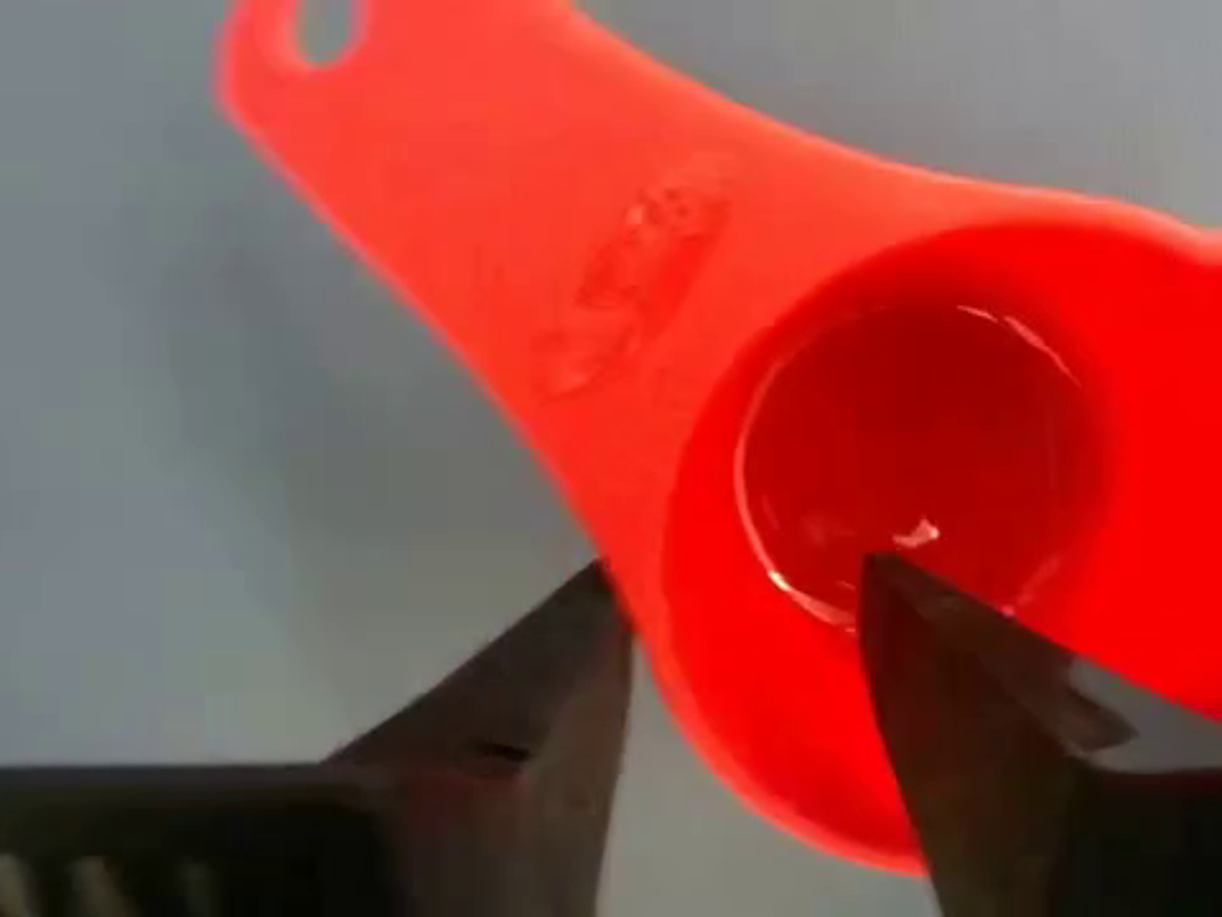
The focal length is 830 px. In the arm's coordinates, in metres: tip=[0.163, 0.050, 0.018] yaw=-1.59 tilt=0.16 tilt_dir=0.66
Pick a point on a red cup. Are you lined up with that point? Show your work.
Red cup: at (831, 355)
Going straight down, the gripper lands at: (768, 558)
Gap right in the picture ≈ 0.008 m
Gap up in the picture ≈ 0.031 m
Picture right, in the arm's axes = (cos(yaw), sin(yaw)) = (cos(-1.59), sin(-1.59)) = (-0.019, -1.000)
Picture up, in the arm's axes = (-sin(yaw), cos(yaw)) = (1.000, -0.019)
Move = gap right · picture right + gap up · picture up = 0.008 · (-0.019, -1.000) + 0.031 · (1.000, -0.019) = (0.031, -0.009) m
Target = tip + move = (0.163, 0.050) + (0.031, -0.009) = (0.194, 0.041) m
Distance to move = √(0.031² + (-0.009)²) = 0.032 m
Lined up (within 0.02 m)? 0.032 ≥ 0.02, so no
